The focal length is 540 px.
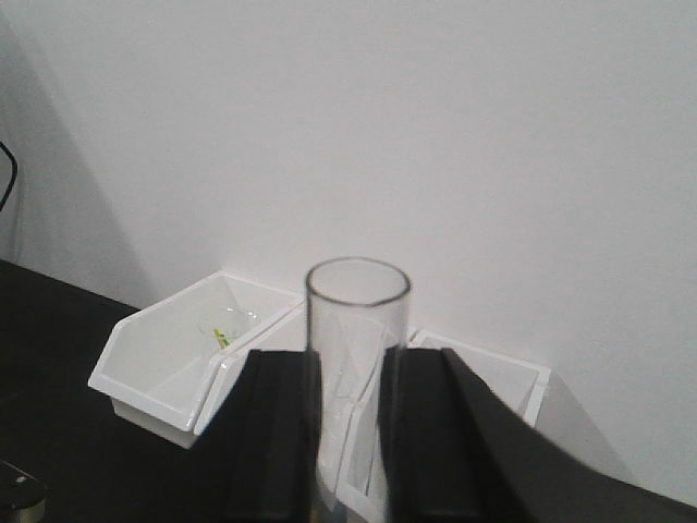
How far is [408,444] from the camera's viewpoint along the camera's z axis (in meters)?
0.088

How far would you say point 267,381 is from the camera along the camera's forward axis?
0.107 m

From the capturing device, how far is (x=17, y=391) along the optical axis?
70.0cm

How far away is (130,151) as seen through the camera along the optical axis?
0.834 meters

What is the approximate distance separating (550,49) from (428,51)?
0.125 meters

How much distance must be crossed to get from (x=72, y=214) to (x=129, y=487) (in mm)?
548

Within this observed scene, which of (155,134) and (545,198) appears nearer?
(545,198)

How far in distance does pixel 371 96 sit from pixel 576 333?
354 mm

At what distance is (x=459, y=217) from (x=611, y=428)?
29.2cm

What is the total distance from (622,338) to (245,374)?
0.567 m

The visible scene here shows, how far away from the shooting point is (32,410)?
2.190ft

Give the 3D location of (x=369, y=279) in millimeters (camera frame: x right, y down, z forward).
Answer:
(4, 6, 101)

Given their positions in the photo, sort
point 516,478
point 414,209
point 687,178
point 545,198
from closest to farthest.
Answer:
point 516,478, point 687,178, point 545,198, point 414,209

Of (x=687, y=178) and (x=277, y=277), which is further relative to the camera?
(x=277, y=277)

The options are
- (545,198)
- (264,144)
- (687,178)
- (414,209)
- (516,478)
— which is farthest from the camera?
(264,144)

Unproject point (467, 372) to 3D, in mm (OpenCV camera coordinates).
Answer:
(23, 25, 106)

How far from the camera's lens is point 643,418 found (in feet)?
1.936

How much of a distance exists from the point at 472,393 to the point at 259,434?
0.038m

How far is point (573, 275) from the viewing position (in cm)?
58.2

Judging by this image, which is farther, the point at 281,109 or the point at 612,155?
the point at 281,109

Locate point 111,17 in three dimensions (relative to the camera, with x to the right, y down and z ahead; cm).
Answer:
(-33.7, -32.5, 77.4)

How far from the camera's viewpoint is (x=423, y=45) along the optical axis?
1.930 feet

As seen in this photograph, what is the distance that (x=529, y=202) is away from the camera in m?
0.582
